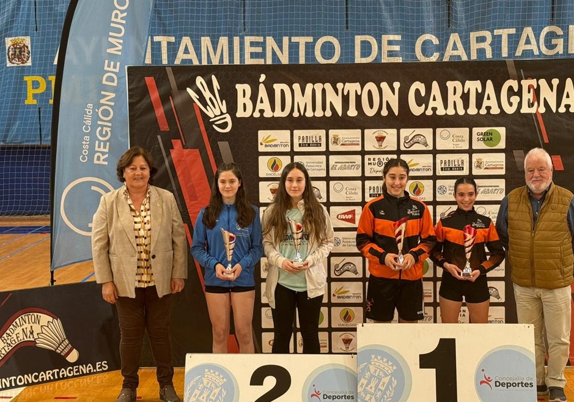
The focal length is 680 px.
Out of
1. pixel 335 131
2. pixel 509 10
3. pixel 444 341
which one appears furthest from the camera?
pixel 509 10

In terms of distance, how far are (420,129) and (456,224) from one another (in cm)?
92

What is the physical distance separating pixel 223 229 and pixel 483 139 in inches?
87.2

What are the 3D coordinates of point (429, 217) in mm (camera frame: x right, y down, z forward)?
(1030, 119, 4914)

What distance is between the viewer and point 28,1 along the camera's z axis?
12.8 meters

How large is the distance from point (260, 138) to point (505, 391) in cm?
264

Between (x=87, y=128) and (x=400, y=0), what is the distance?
7.96 metres

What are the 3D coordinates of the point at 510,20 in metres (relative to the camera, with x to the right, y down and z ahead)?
(3.95, -3.19, 12.00)

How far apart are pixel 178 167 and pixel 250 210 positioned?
1001 mm

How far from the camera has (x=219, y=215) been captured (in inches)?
191

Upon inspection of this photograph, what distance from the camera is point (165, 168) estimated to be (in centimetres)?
556

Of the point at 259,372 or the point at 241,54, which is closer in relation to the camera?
the point at 259,372

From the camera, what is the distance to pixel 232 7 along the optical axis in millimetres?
12369

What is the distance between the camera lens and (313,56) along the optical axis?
12.4m

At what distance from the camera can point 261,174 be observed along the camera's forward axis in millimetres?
5521

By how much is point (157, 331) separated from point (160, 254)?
569 mm

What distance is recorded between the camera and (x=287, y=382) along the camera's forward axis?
14.3ft

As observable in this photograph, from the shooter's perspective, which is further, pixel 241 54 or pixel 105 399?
pixel 241 54

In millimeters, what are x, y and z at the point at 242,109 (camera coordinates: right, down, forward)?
(-358, -731, 5488)

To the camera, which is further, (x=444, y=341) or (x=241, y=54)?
(x=241, y=54)

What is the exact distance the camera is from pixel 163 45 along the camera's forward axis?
40.8 feet

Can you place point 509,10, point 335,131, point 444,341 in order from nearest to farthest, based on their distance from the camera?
point 444,341 → point 335,131 → point 509,10

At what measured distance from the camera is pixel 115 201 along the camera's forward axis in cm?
472
